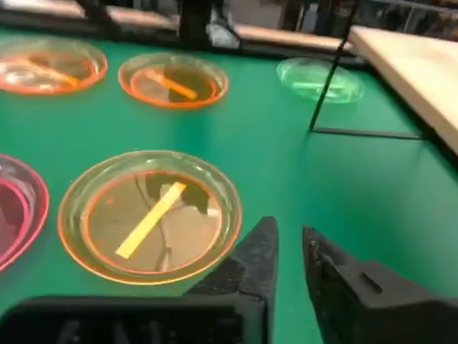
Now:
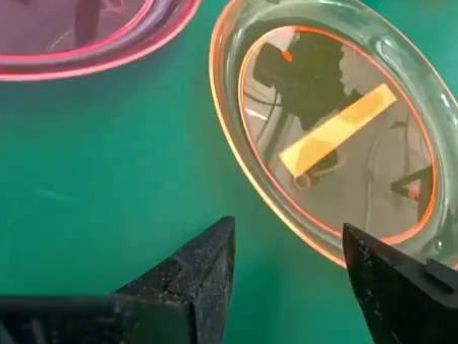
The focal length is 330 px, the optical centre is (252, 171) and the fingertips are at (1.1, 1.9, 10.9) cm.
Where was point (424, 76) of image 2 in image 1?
[194, 168]
